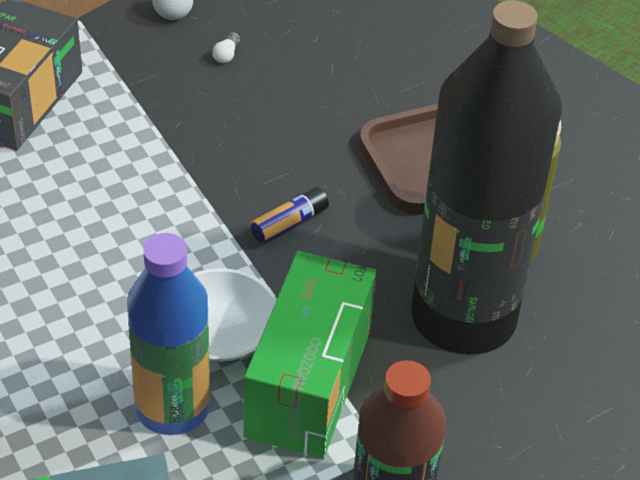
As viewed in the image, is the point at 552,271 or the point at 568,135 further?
the point at 568,135

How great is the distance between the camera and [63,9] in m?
1.90

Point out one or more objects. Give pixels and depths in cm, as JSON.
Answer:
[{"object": "bottle", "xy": [400, 428], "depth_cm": 103.1}]

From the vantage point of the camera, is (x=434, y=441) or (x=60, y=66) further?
(x=60, y=66)

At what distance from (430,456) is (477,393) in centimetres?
16.6

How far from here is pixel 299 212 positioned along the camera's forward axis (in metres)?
1.31

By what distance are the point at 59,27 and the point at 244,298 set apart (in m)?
0.33

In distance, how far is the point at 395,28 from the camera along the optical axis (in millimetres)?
1512

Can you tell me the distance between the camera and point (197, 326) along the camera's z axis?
3.561 ft

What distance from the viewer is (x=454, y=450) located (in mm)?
1168

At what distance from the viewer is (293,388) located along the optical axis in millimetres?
1104

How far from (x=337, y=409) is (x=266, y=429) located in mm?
56

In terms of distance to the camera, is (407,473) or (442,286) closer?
(407,473)

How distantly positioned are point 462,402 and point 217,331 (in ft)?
0.67

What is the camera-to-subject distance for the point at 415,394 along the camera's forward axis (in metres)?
1.01

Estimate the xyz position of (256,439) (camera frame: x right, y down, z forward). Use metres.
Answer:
(-0.048, 0.151, 1.160)

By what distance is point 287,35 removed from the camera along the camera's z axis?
58.98 inches

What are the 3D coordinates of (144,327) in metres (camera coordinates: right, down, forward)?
(-0.123, 0.061, 1.076)
